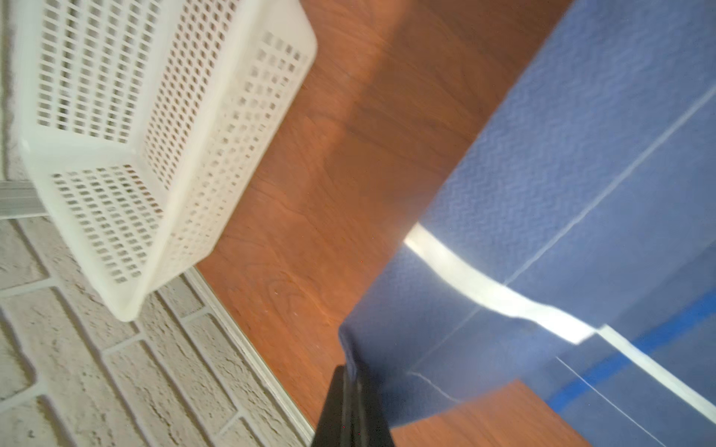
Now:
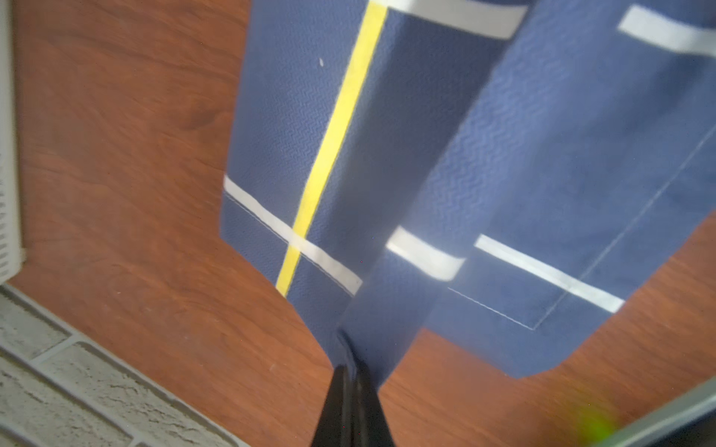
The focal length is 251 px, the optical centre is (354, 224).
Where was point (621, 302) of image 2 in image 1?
out of view
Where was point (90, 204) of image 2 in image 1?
[285, 225]
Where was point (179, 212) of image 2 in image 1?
[358, 253]
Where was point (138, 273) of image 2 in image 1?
[300, 285]
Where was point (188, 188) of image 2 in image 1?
[374, 238]
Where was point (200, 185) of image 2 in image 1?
[385, 239]
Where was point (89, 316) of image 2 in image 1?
[240, 301]
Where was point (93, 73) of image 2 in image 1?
[332, 144]
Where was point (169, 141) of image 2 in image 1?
[372, 202]
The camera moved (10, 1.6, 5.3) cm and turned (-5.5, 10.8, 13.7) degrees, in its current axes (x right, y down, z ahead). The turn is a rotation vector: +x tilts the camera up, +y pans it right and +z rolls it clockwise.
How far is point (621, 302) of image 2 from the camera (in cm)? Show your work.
Same point in image 1: out of view, so can't triangulate
Depth by eye ≈ 13.8 cm
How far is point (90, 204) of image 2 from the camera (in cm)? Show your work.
Same point in image 1: (285, 225)
Lens distortion: small
Without the rotation = (285, 225) rotated by (5.5, -10.8, -13.7) degrees = (230, 224)
Shift in x = 230 - 90 = 140 px
Pixels from centre = 230 - 354 = -124 px
Depth = (focal length * move right - pixels from centre * move ahead) / shift = (251 * 10 - (-124) * 5.3) / 140 = (2510 - (-657.2)) / 140 = 3167.2 / 140 = 22.6 cm
